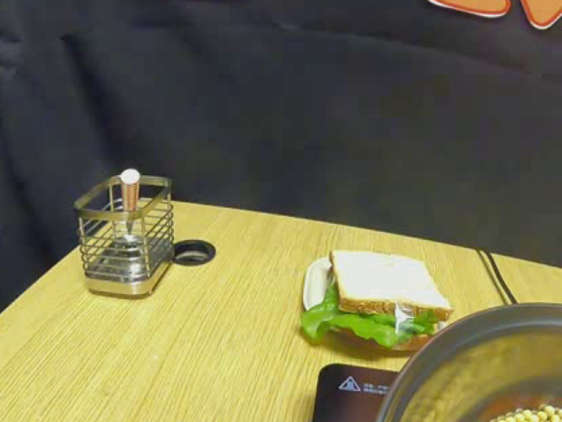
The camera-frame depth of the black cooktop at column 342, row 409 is 23.0 centimeters.
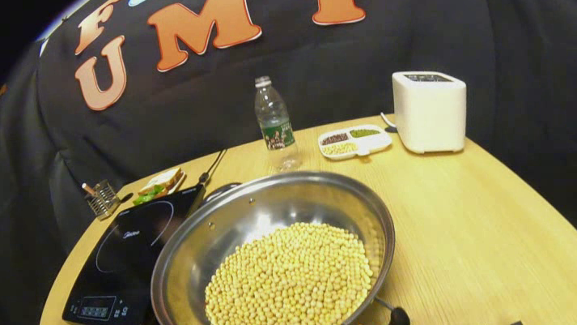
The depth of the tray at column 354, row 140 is 56.1 centimeters.
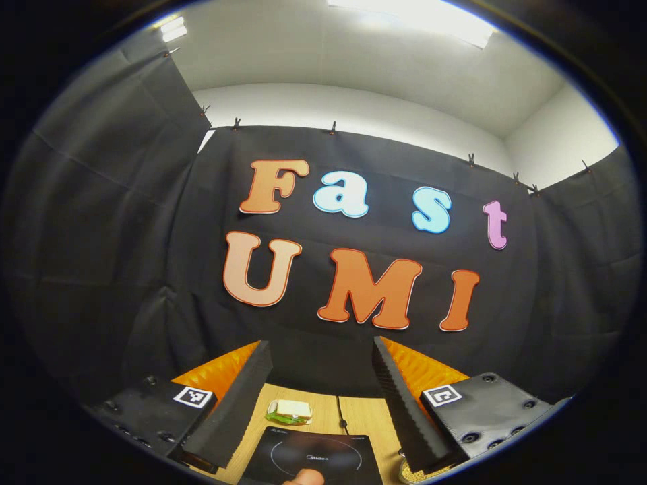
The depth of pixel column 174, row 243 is 76.7 centimeters.
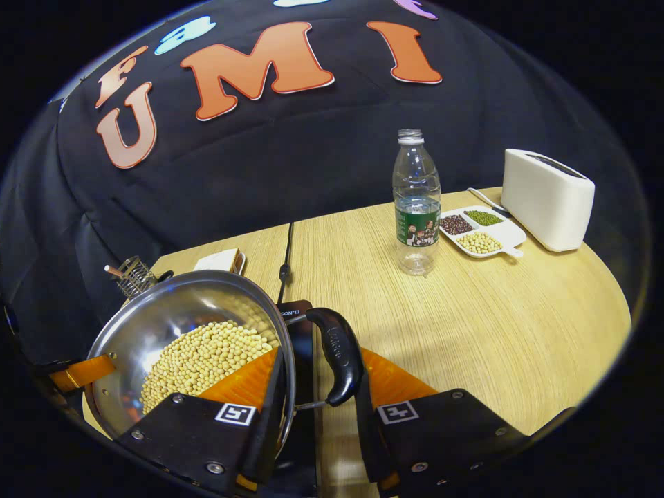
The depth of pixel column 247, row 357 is 17.6 centimeters.
